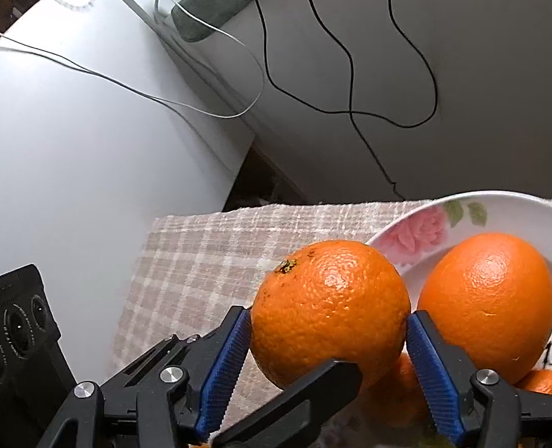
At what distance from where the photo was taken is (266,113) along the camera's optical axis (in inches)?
22.57

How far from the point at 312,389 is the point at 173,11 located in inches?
21.58

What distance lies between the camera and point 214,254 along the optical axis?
320 millimetres

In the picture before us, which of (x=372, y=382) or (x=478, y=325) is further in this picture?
(x=372, y=382)

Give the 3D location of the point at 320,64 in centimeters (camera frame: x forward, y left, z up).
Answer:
(42.0, -5.9, 23.8)

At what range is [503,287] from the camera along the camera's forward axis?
0.291ft

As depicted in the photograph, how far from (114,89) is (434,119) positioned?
20.46 inches

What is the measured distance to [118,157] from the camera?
17.16 inches

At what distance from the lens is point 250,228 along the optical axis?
302 millimetres

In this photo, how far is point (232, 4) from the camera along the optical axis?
1.213 feet

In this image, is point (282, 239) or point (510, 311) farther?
point (282, 239)

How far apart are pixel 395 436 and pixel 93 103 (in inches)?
20.71

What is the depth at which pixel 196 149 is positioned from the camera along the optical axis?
1.801ft

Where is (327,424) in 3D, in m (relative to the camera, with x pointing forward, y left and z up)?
(0.140, -0.024, -0.107)

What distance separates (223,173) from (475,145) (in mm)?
466

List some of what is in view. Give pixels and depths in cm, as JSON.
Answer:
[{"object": "large orange", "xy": [330, 310], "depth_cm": 10.6}]

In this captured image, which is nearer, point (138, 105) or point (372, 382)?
point (372, 382)

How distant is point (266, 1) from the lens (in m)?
0.348
